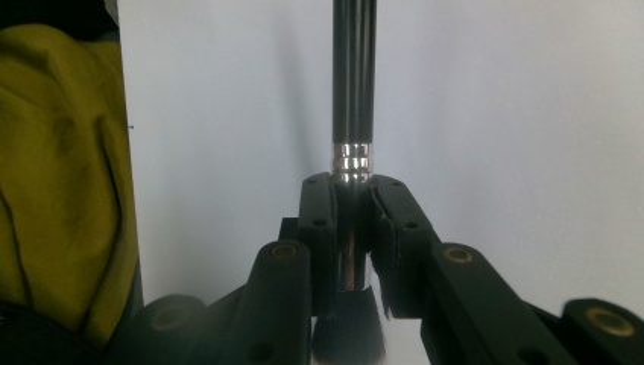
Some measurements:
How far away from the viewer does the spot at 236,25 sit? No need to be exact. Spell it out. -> nineteen centimetres
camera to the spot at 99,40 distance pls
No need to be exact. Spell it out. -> thirty centimetres
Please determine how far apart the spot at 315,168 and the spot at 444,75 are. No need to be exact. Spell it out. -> nine centimetres
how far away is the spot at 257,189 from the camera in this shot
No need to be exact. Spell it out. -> eighteen centimetres
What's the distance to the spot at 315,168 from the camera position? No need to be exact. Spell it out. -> eighteen centimetres
